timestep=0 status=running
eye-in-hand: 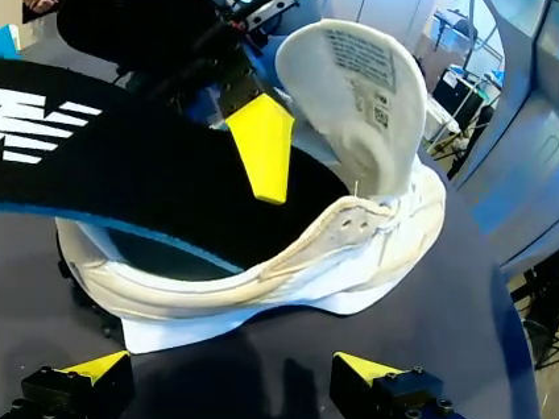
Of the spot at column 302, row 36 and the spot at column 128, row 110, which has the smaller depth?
the spot at column 128, row 110

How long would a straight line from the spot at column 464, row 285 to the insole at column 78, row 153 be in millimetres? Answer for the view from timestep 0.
around 322 millimeters

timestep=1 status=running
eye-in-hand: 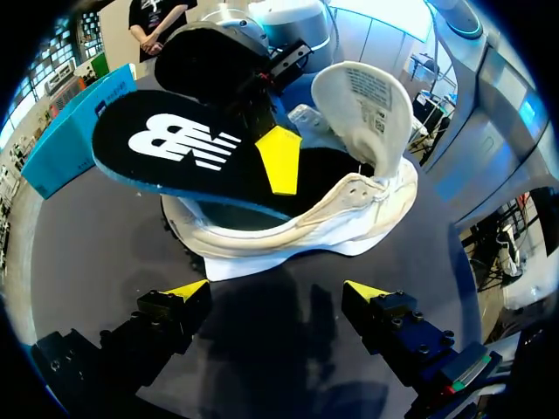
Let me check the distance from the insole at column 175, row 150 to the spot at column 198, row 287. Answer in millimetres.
around 74 millimeters

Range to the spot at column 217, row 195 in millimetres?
around 77 millimeters

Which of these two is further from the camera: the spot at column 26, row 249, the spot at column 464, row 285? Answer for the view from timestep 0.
the spot at column 464, row 285

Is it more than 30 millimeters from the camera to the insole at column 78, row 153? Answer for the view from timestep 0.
yes

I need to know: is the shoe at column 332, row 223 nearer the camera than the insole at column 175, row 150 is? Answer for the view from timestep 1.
no

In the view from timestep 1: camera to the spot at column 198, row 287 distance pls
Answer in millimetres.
around 93 millimeters

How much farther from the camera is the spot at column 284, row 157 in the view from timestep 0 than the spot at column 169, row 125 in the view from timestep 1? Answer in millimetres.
38 millimeters

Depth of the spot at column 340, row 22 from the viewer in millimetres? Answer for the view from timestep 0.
around 88 millimeters

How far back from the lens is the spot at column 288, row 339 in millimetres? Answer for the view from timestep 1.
around 148 millimeters

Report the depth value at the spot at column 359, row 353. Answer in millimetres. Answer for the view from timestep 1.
around 140 millimeters

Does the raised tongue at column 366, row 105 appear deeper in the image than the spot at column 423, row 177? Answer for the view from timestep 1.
no

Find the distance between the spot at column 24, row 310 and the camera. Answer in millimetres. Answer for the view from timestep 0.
around 136 millimeters

